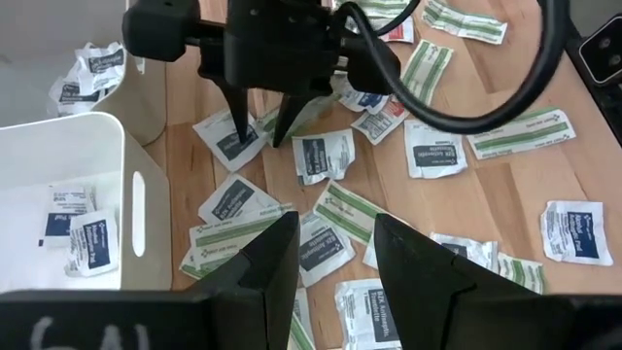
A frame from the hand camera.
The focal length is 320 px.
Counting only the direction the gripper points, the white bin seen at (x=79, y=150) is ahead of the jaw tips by 13.8 cm.
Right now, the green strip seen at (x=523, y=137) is 25.4 cm from the gripper tips.
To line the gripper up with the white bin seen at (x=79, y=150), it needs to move 19.3 cm left.
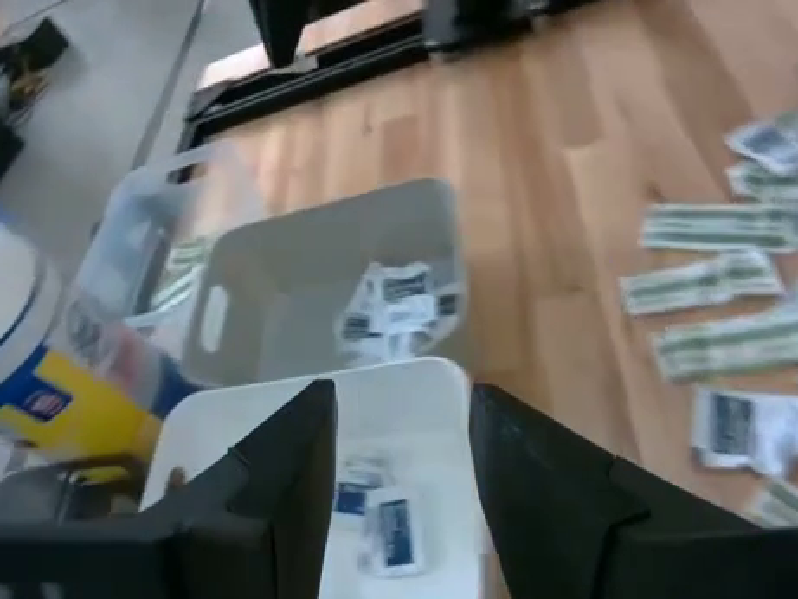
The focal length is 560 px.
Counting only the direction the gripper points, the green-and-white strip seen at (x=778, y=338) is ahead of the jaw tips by 19.4 cm.
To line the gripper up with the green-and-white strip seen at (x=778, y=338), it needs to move 22.2 cm right.
